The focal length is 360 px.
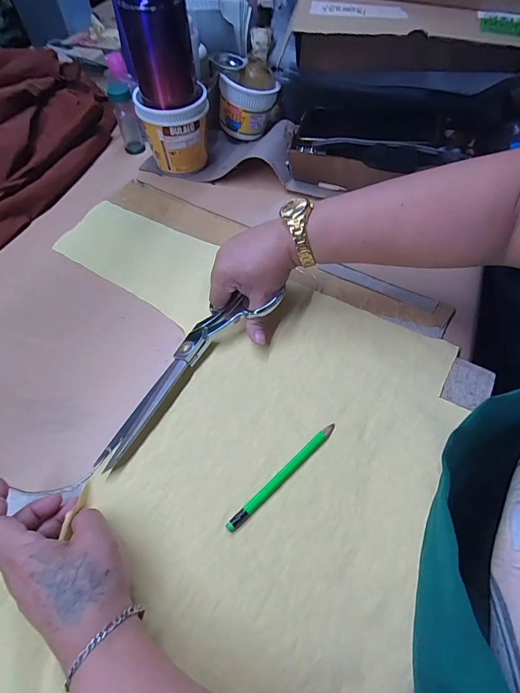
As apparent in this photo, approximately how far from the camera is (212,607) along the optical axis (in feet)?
0.815

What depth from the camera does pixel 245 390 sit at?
0.340 meters

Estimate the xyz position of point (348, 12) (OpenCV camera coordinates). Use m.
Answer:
(0.097, -0.367, 0.391)

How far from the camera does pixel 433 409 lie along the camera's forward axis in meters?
0.319

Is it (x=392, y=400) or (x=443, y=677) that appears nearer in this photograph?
(x=443, y=677)

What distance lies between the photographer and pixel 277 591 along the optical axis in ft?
0.834

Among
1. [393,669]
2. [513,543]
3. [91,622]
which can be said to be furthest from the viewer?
[393,669]

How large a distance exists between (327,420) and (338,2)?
1.491ft

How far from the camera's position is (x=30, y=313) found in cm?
39.1

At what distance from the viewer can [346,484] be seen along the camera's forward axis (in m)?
0.293

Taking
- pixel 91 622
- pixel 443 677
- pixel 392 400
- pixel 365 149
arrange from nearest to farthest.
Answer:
1. pixel 443 677
2. pixel 91 622
3. pixel 392 400
4. pixel 365 149

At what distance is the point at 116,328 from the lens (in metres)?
0.382

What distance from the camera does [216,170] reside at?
1.713 feet

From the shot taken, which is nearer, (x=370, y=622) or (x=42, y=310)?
(x=370, y=622)

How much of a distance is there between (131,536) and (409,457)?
0.229 metres

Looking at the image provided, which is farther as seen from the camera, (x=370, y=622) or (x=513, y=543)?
(x=370, y=622)

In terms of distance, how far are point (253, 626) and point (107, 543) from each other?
11.4 centimetres

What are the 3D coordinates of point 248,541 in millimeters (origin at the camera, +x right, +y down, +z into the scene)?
(-9, 149, 271)

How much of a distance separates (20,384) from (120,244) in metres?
0.197

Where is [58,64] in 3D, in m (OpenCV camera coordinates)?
(-0.327, -0.459, 0.580)

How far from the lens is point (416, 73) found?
0.422 metres

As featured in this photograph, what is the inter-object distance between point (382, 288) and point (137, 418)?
29.0 cm

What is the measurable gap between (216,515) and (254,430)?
7.5cm
